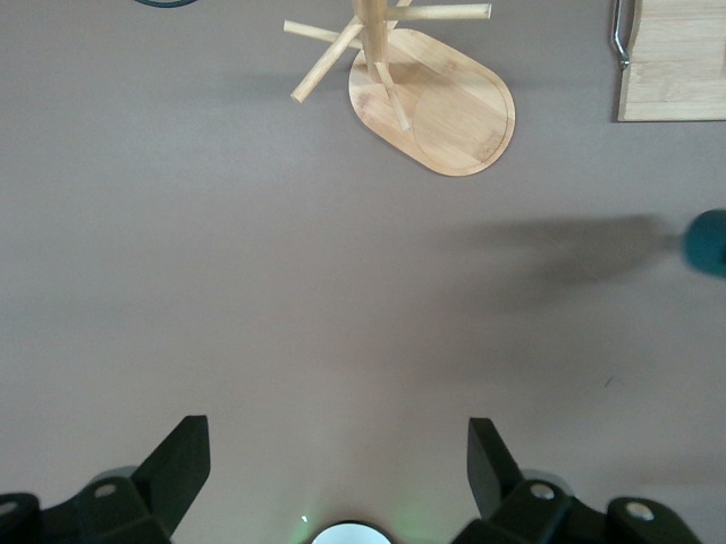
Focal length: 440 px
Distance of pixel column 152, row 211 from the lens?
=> Around 24.1 in
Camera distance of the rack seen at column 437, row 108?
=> Around 21.8 in
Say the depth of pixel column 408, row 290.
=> Around 24.4 in
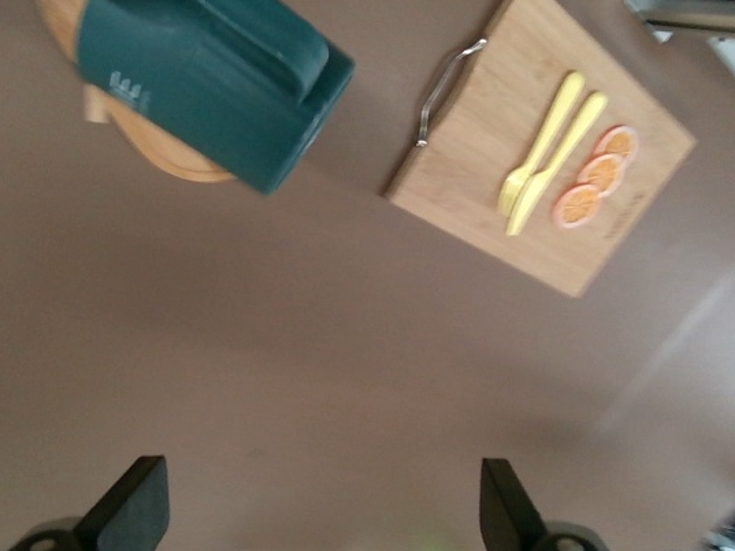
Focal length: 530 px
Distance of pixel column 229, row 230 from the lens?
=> Around 20.2 in
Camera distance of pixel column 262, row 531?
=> Around 28.9 in
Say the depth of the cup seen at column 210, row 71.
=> Around 8.2 in
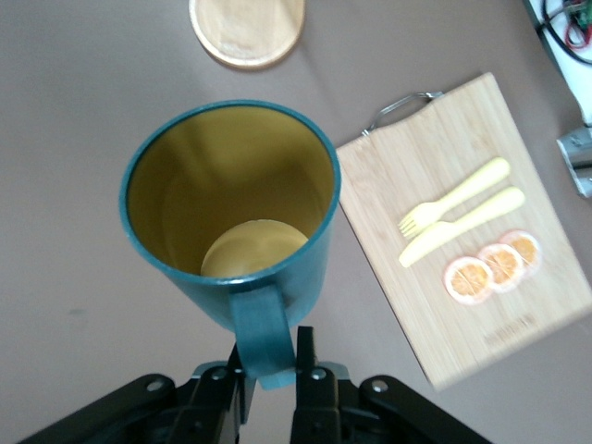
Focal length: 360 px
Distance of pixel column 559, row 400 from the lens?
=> Around 19.2 in
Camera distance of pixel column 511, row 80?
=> Around 18.1 in
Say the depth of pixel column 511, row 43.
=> Around 18.1 in
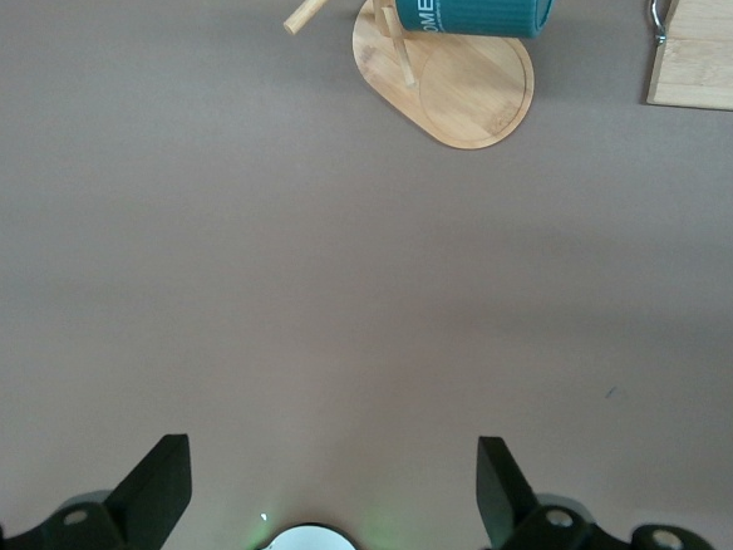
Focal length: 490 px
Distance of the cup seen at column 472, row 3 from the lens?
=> Around 12.8 in
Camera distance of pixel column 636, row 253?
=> Around 23.5 in
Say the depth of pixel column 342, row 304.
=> Around 24.9 in
